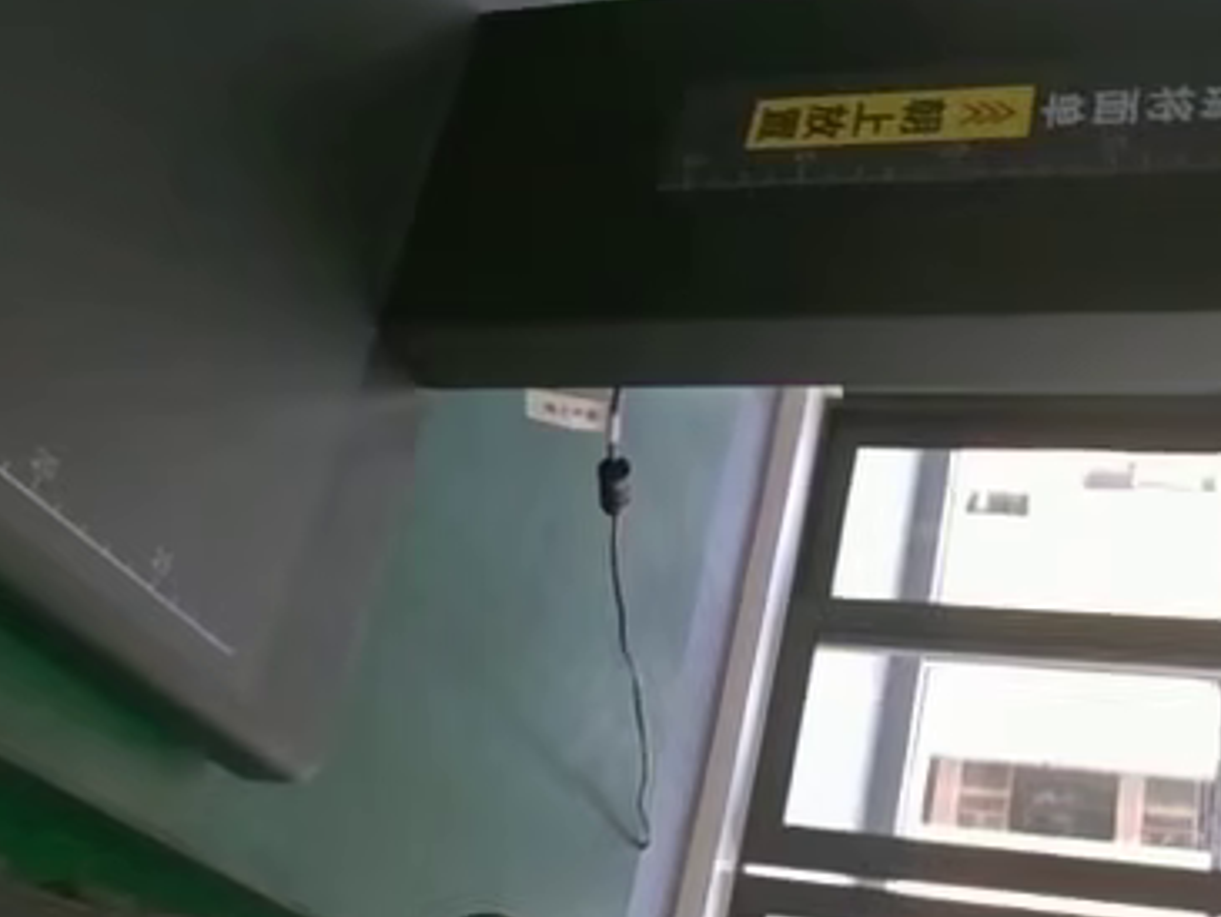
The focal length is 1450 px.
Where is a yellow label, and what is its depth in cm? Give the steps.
Position in the image: (901, 115)
Edge pixels: (750, 125), (1030, 111)
Apparent size = √((1030 - 750)² + (125 - 111)²) = 280 px
Physical size ≈ 9.1 cm
Distance from the camera = focal length · physical size / apparent size = 1450 · 9.1 / 280 = 47.1 cm
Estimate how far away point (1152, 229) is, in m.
0.415
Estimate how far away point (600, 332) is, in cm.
47.1
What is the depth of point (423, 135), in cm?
50.4
